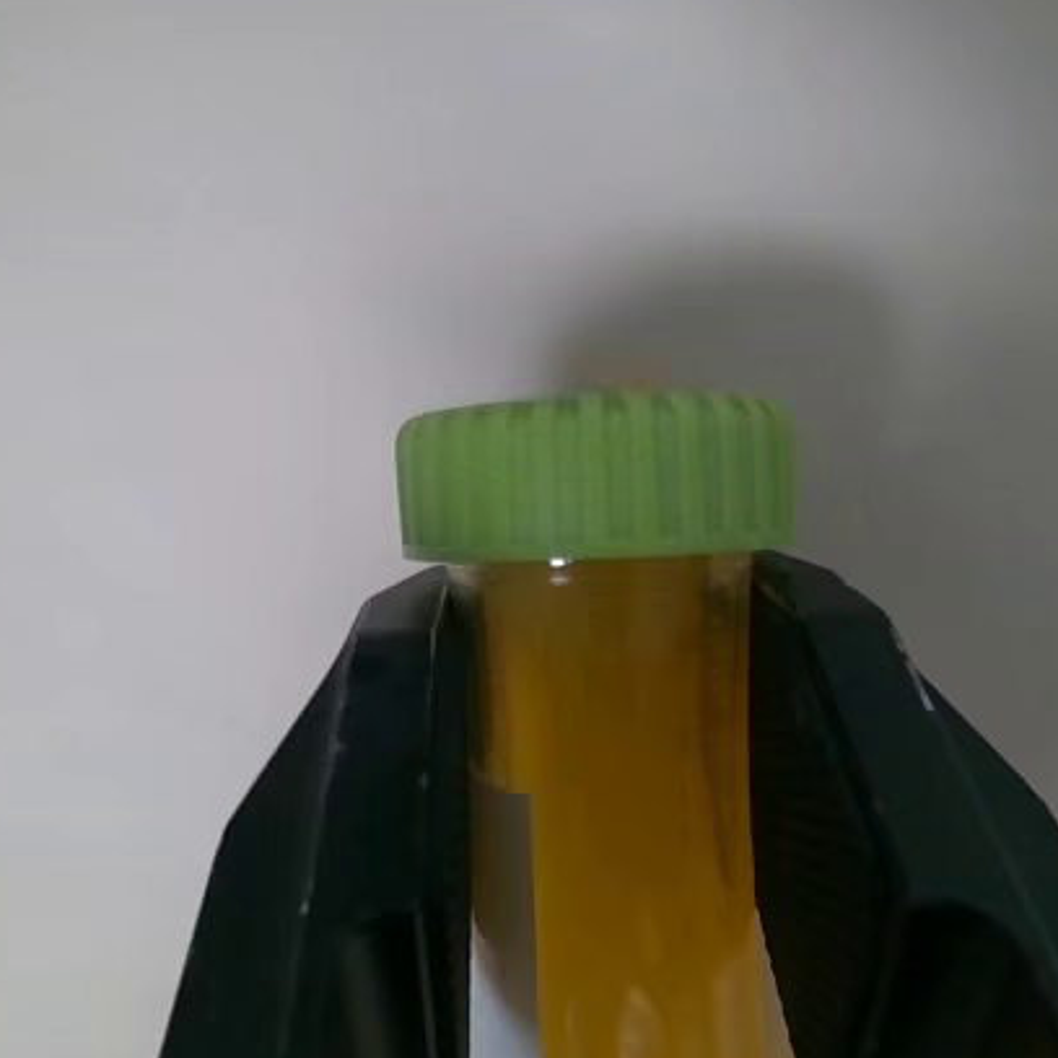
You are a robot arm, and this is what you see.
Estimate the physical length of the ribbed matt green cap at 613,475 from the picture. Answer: About 3.2 cm.
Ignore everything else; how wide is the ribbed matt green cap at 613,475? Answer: About 1.2 cm.
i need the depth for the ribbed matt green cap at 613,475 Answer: About 7.6 cm.
